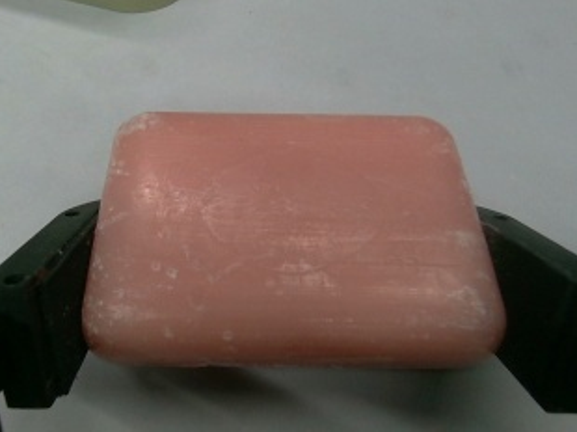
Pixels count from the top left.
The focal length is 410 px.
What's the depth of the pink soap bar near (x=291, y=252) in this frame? 6.8 centimetres
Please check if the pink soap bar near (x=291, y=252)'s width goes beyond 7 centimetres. no
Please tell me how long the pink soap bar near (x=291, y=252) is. 6.9 centimetres
